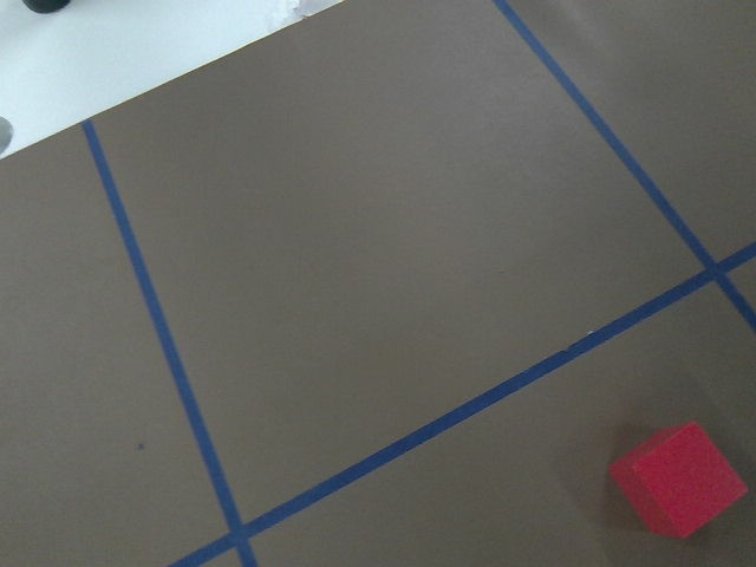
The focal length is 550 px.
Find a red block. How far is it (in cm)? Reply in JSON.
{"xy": [676, 478], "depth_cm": 34.0}
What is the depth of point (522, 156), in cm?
47.4
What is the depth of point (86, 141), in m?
0.508
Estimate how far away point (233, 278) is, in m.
0.454
